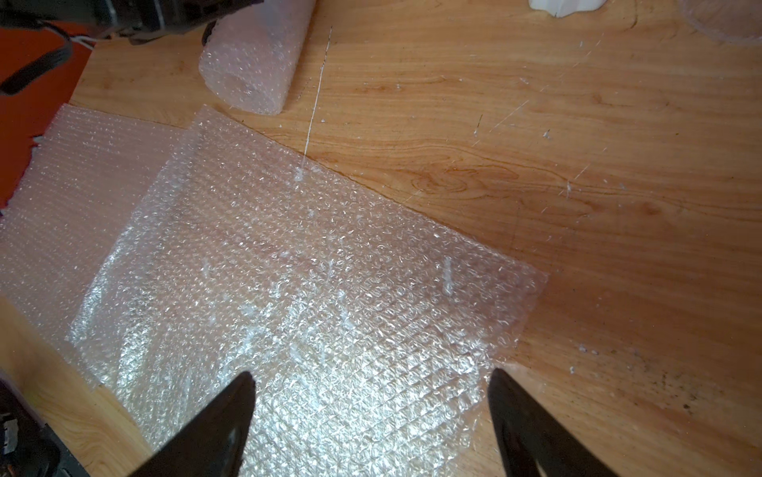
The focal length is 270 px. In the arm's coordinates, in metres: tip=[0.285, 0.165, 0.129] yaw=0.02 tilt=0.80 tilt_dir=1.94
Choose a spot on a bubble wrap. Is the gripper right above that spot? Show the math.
Bubble wrap: pixel (250, 57)
Going straight down, the gripper lands at: (425, 348)
Gap right in the picture ≈ -0.152 m
Gap up in the picture ≈ 0.249 m
Picture right, in the arm's axes = (cos(yaw), sin(yaw)) = (cos(0.02), sin(0.02)) = (1.000, 0.020)
Picture up, in the arm's axes = (-sin(yaw), cos(yaw)) = (-0.020, 1.000)
Move = gap right · picture right + gap up · picture up = -0.152 · (1.000, 0.020) + 0.249 · (-0.020, 1.000) = (-0.157, 0.246) m
Target = tip + move = (0.285, 0.165) + (-0.157, 0.246) = (0.128, 0.411) m
Length of the move = √((-0.157)² + 0.246²) = 0.292 m
Lined up (within 0.02 m)? 0.292 ≥ 0.02, so no
